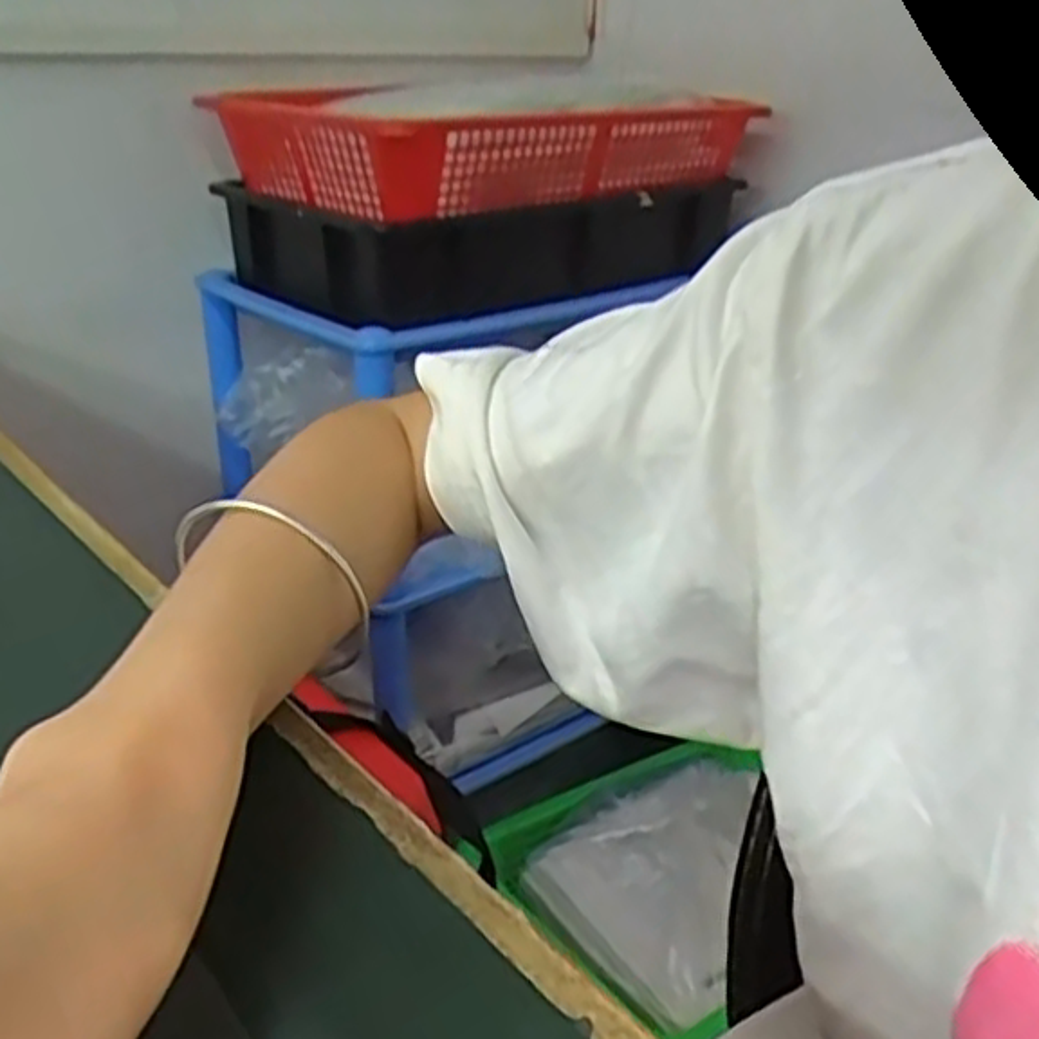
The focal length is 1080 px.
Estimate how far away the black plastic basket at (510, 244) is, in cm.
91.6
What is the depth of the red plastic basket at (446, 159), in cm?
89.3
